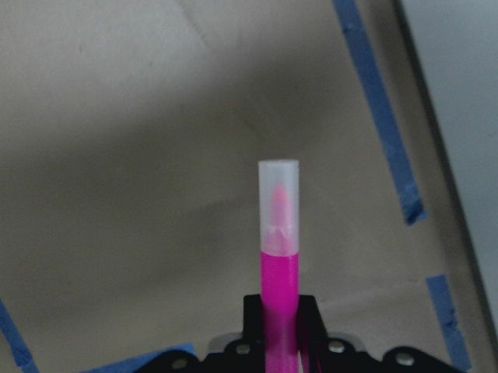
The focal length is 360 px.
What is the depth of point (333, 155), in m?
0.18
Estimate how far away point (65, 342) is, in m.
0.21
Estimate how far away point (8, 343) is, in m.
0.22
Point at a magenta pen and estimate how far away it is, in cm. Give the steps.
Position in the image: (278, 175)
Opposite edges: (261, 266), (298, 266)
Size in the image = 298 − 261 = 37 px
True size ≈ 1.5 cm
Distance = focal length × true size ÷ size in the image = 360 × 1.5 ÷ 37 = 14.6 cm
